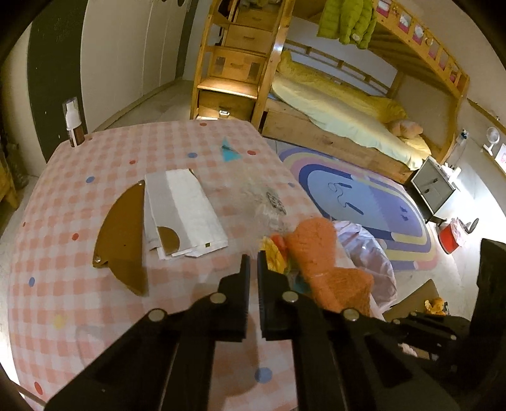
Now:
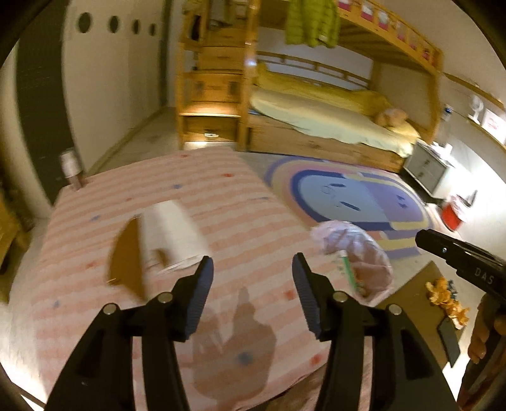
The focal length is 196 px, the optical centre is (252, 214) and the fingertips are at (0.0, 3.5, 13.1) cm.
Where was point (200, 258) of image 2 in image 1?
[217, 246]
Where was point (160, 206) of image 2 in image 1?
[173, 174]
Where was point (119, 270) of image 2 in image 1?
[111, 248]
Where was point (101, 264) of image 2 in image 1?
[89, 238]
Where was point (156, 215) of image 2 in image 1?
[166, 183]
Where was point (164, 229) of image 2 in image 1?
[175, 202]
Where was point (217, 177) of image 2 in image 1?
[237, 152]
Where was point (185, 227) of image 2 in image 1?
[202, 204]
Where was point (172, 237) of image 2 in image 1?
[184, 214]
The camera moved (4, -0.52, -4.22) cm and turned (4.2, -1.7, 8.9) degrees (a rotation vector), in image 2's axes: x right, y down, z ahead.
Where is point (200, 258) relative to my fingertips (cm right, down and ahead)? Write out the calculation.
Same point in image 1: (217, 246)
Lens distortion: too large to triangulate
Depth by eye ≈ 22.4 cm
Right of the camera ≈ -6.3 cm
Down from the camera ≈ 5.3 cm
From the fingertips = (right, down, depth) - fingertips = (-6.3, 5.3, 22.4) - (0.0, 3.5, 13.1) = (-6.3, 1.8, 9.3) cm
Between the fingers? no
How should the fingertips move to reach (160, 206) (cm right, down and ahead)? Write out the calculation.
Same point in image 1: (173, 174)
Lens distortion: too large to triangulate
Depth by eye ≈ 27.6 cm
Right of the camera ≈ -14.1 cm
Down from the camera ≈ -1.1 cm
From the fingertips = (right, down, depth) - fingertips = (-14.1, -1.1, 27.6) - (0.0, 3.5, 13.1) = (-14.1, -4.6, 14.5) cm
Between the fingers? no
